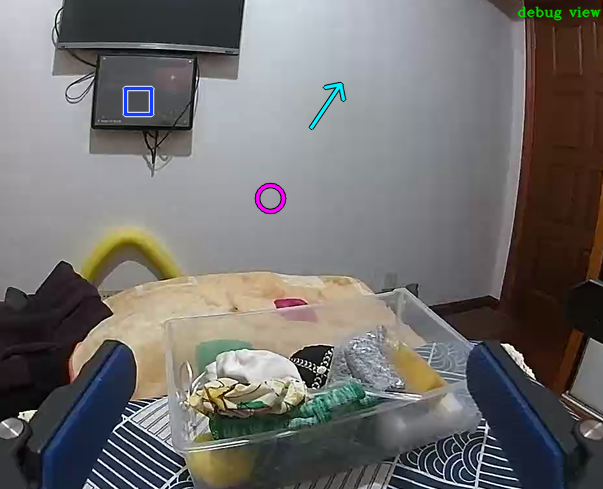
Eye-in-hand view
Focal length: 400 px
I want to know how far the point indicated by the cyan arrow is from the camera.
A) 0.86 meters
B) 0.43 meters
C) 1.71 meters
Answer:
C
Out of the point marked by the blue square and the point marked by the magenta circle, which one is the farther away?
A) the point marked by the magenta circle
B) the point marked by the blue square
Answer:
A
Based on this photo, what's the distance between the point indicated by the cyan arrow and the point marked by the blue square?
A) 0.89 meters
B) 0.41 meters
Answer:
A
